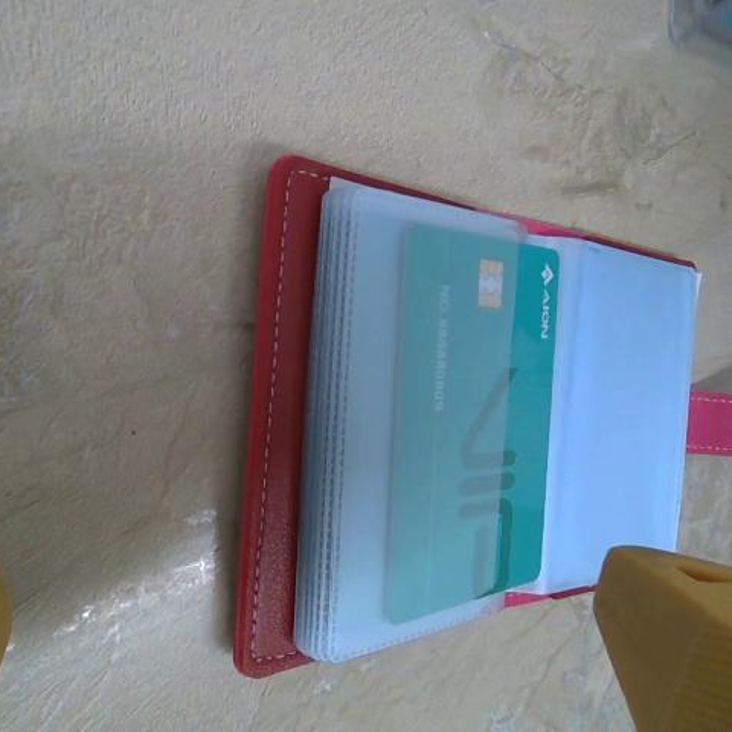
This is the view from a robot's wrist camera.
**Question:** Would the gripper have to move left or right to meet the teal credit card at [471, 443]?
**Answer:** right

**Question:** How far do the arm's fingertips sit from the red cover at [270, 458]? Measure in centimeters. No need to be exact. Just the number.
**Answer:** 3

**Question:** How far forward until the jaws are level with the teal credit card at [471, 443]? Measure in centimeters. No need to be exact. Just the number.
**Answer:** 5

